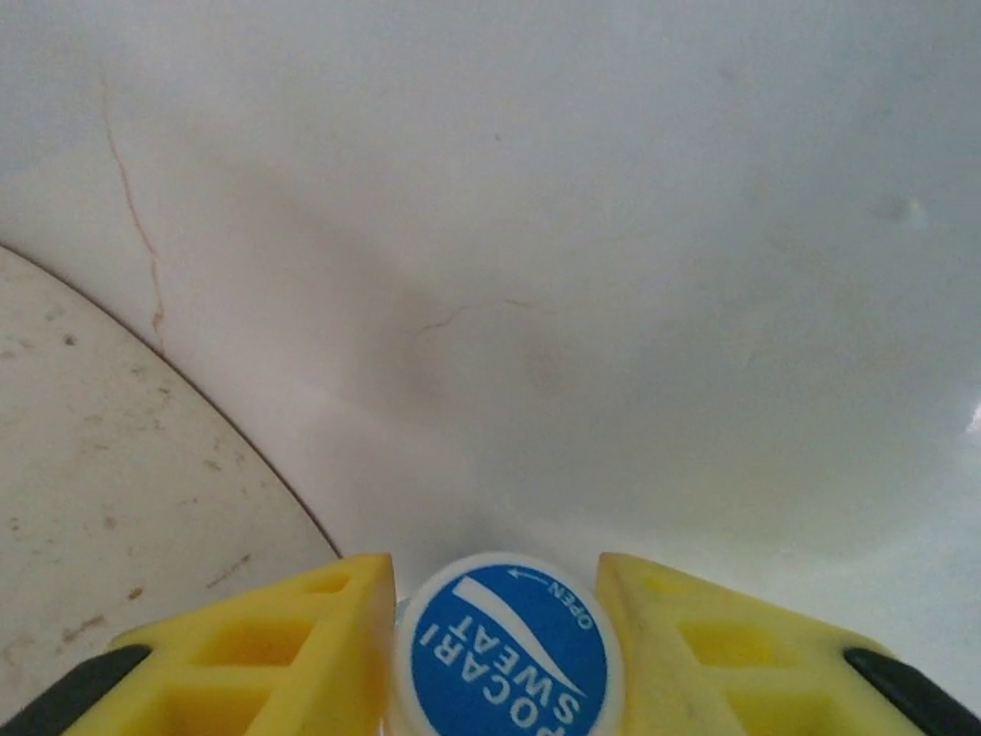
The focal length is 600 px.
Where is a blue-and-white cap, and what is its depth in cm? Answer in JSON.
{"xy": [506, 650], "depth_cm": 7.2}
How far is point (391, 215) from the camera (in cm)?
8.4
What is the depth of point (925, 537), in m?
0.073
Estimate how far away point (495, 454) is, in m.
0.105
